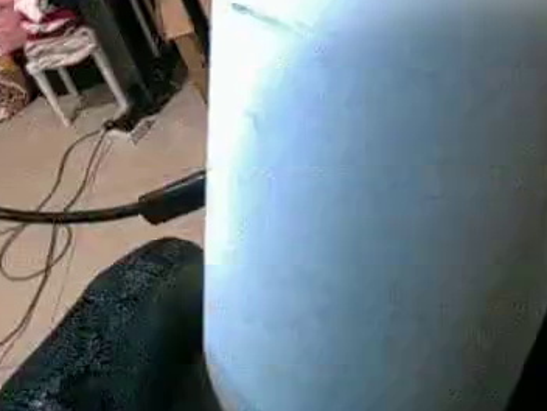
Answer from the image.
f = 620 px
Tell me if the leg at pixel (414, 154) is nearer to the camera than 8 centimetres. yes
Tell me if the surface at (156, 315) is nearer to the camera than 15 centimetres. yes
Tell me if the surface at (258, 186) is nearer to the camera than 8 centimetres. yes
